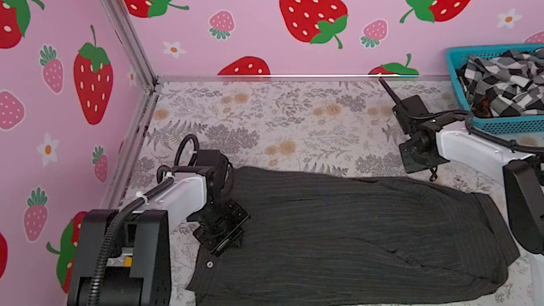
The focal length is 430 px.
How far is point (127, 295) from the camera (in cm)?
46.6
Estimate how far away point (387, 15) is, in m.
1.12
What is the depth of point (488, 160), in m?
0.64
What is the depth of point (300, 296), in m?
0.85
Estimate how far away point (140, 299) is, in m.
0.46
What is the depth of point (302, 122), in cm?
113.6
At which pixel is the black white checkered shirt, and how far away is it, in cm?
(498, 85), 107.7 cm
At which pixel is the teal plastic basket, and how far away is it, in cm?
(498, 85), 107.7 cm
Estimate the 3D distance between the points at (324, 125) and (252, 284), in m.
0.44
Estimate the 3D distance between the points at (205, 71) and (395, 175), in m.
0.63
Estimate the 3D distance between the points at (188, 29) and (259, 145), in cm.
36.2
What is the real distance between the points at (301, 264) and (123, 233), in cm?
44.0
